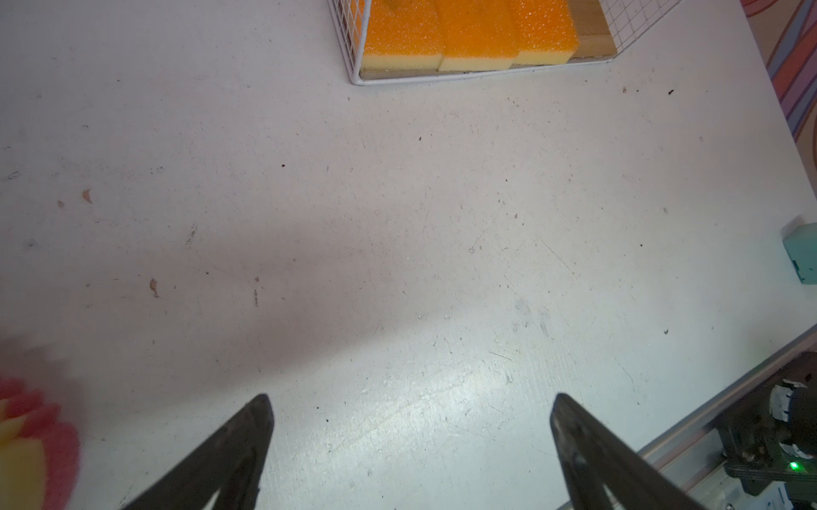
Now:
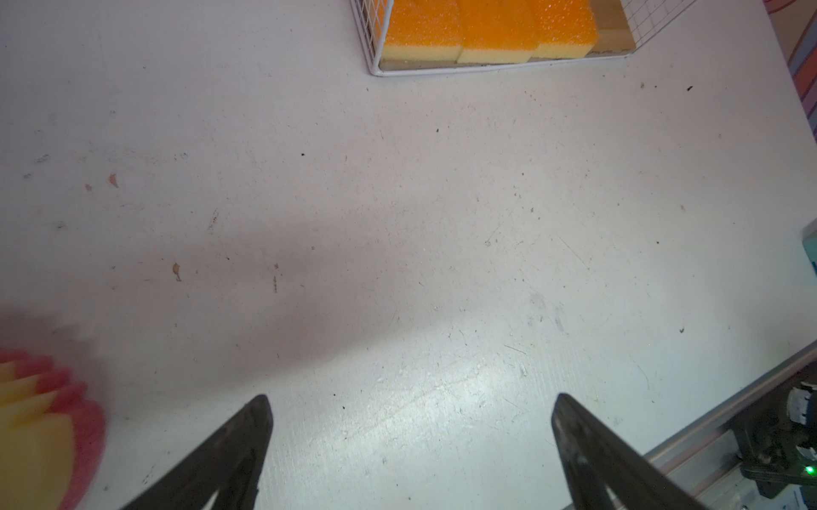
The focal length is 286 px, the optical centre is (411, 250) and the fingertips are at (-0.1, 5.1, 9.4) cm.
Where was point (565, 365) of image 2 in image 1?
[551, 370]
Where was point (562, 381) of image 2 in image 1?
[548, 386]
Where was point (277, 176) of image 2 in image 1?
[257, 188]
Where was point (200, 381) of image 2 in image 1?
[179, 398]
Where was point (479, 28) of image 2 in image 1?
[459, 36]
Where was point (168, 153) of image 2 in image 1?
[144, 167]
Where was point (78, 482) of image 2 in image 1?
[51, 506]
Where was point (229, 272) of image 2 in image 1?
[208, 287]
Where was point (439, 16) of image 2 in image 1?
[419, 25]
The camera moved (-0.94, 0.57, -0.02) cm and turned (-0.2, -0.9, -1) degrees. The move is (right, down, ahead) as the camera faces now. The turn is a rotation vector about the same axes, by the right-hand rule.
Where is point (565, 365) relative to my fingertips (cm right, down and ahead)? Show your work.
In image 1: (551, 370)
Lens distortion: small
With the camera's turn undone = (551, 370) rotated by (0.2, 0.9, 1) degrees = (554, 372)
Shift in x = 554 - 565 = -11 px
Pixels from centre = 554 - 411 = 143 px
Depth = (focal length · move right - pixels from centre · move ahead) / shift = (286 · (-0.94) - 143 · (-0.02)) / (-11) = (-268.84 - (-2.86)) / (-11) = -265.98 / (-11) = 24.2 cm
Right of the camera ≈ 13.1 cm
Down from the camera ≈ 9.1 cm
Offset = (right, down, depth) - fingertips = (13.1, 9.1, 24.2) - (-0.1, 5.1, 9.4) = (13.2, 4.0, 14.8) cm
If I closed now, would that point be between the fingertips? no
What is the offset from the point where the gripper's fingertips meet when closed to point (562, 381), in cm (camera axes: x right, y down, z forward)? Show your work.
In image 1: (548, 386)
Lens distortion: small
With the camera's turn undone = (548, 386) rotated by (0.2, 0.9, 1) degrees = (551, 388)
Shift in x = 551 - 562 = -11 px
Pixels from centre = 551 - 411 = 140 px
Depth = (focal length · move right - pixels from centre · move ahead) / shift = (286 · (-0.94) - 140 · (-0.02)) / (-11) = (-268.84 - (-2.8)) / (-11) = -266.04 / (-11) = 24.2 cm
Right of the camera ≈ 12.8 cm
Down from the camera ≈ 10.4 cm
Offset = (right, down, depth) - fingertips = (12.8, 10.4, 24.2) - (-0.1, 5.1, 9.4) = (12.9, 5.3, 14.8) cm
If I closed now, would that point be between the fingertips? no
